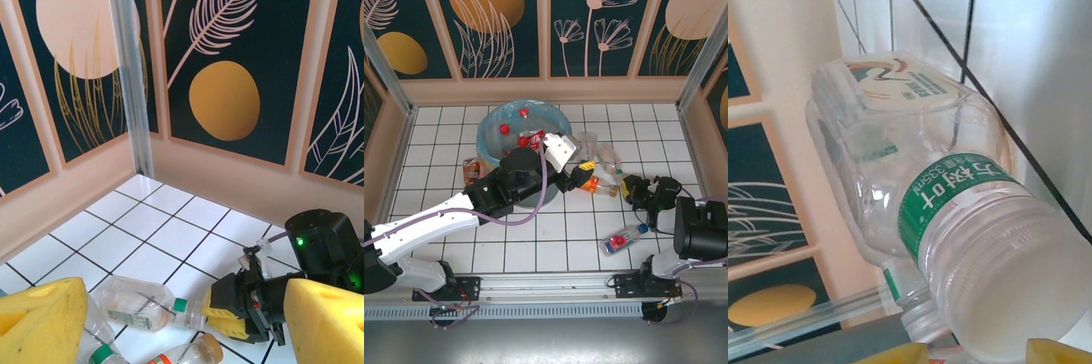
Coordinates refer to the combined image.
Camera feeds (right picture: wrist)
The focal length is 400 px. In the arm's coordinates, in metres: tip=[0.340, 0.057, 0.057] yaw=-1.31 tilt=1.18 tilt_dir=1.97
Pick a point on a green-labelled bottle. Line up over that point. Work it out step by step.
Green-labelled bottle: pixel (967, 239)
Spot straight below the gripper: (1008, 348)
Offset right in the image ≈ -0.016 m
Offset up in the image ≈ 0.023 m
Image right, in the arm's axes = (cos(yaw), sin(yaw)) = (cos(-1.31), sin(-1.31)) = (0.258, -0.966)
Image up, in the arm's axes = (-sin(yaw), cos(yaw)) = (0.966, 0.258)
Move = offset right × image right + offset up × image up = -0.016 × (0.258, -0.966) + 0.023 × (0.966, 0.258) = (0.018, 0.021) m
Target = tip + move = (0.340, 0.057) + (0.018, 0.021) = (0.358, 0.078) m
Distance to move = √(0.018² + 0.021²) = 0.028 m
Lined up already (within 0.02 m)? 0.028 ≥ 0.02, so no
